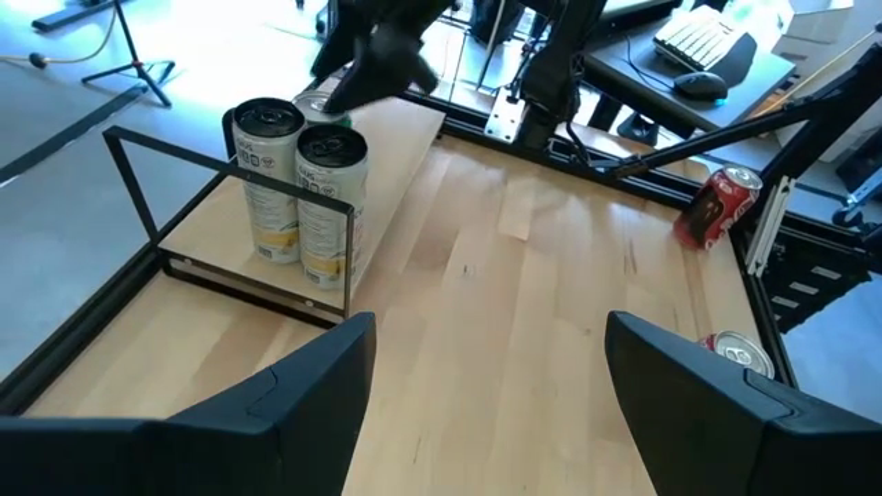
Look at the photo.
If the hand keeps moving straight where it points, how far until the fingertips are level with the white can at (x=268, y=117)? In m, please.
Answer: Roughly 0.27 meters ahead of the tips.
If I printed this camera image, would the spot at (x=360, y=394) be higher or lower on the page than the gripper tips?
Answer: In the camera image, the spot at (x=360, y=394) appears lower than the gripper tips.
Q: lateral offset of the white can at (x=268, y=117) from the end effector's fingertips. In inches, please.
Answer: Maybe 6 inches left.
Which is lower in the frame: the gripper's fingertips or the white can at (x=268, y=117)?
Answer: The gripper's fingertips are lower in the frame.
